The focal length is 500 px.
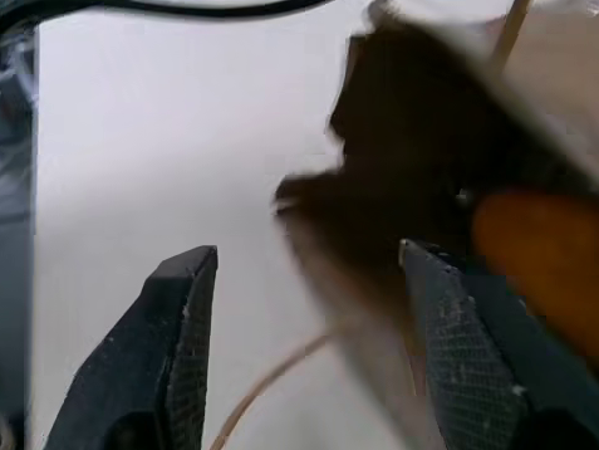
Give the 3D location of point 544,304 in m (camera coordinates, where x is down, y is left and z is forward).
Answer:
(0.028, -0.087, 0.185)

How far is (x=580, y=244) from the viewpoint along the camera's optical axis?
18.2 cm

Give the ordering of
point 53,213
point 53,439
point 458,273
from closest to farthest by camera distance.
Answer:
point 53,439, point 458,273, point 53,213

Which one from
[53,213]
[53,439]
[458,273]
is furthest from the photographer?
[53,213]

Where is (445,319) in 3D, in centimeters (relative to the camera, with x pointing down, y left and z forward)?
(1.5, -2.3, 8.2)

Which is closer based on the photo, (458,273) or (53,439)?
(53,439)

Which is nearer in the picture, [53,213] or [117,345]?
[117,345]

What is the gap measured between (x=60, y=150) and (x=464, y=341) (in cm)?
35.4

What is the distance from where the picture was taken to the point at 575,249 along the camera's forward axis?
7.17 inches

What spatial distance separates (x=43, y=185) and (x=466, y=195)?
26.9cm

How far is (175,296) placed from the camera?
0.07m

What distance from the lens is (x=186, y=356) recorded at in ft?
0.23

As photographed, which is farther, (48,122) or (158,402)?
(48,122)

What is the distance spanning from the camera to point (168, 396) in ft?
0.20

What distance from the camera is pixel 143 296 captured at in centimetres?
7.5

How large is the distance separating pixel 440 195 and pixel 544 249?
5.5 cm

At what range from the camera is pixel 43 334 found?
23.9 centimetres

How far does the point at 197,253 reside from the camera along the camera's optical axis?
92 millimetres

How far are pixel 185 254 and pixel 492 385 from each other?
0.05m

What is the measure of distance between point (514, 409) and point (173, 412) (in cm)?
4.1

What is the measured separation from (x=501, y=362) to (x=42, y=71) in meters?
0.50

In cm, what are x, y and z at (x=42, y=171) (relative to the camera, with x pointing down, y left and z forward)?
(-3.8, 18.3, 33.9)

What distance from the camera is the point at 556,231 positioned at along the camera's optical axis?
0.19m
